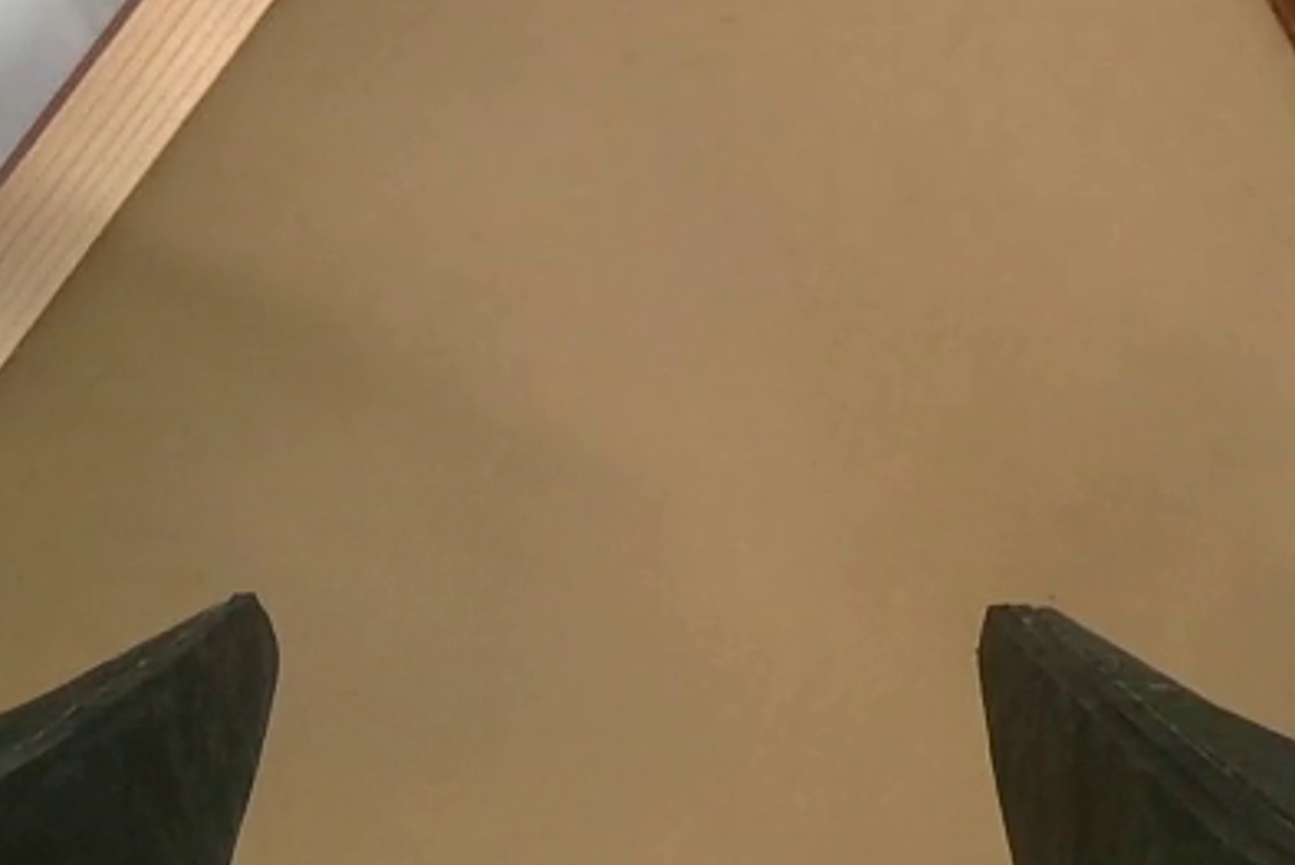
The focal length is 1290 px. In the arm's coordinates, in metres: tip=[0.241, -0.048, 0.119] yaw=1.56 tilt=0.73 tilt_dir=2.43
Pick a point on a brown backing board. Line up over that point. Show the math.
Brown backing board: pixel (705, 264)
Where the gripper would land: (374, 420)
Error right in the picture ≈ 0.068 m
Error up in the picture ≈ 0.023 m
Picture right, in the arm's axes = (cos(yaw), sin(yaw)) = (cos(1.56), sin(1.56)) = (0.011, 1.000)
Picture up, in the arm's axes = (-sin(yaw), cos(yaw)) = (-1.000, 0.011)
Move = error right × picture right + error up × picture up = 0.068 × (0.011, 1.000) + 0.023 × (-1.000, 0.011) = (-0.022, 0.068) m
New position = tip + move = (0.241, -0.048) + (-0.022, 0.068) = (0.219, 0.020) m
Length of the move = √((-0.022)² + 0.068²) = 0.071 m
Lined up before moving (within 0.02 m)? 0.071 ≥ 0.02, so no
